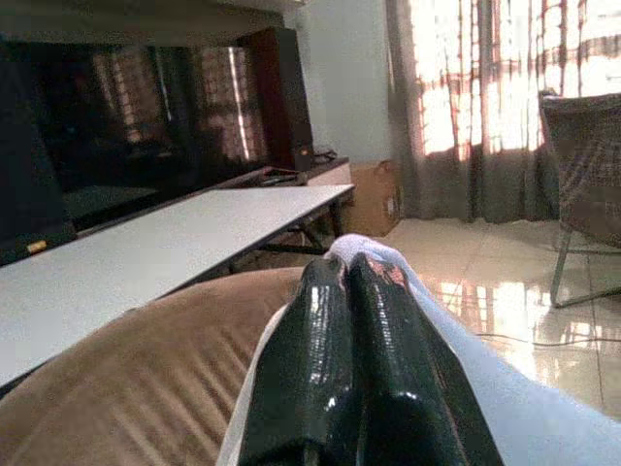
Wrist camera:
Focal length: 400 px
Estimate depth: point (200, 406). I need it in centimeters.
55.7 cm
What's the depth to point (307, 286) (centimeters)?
8.0 cm
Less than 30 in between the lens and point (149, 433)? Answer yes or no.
Yes
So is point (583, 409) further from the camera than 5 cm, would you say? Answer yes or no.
Yes
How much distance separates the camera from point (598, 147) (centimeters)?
122.9 cm
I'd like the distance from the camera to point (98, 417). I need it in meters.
0.478 m
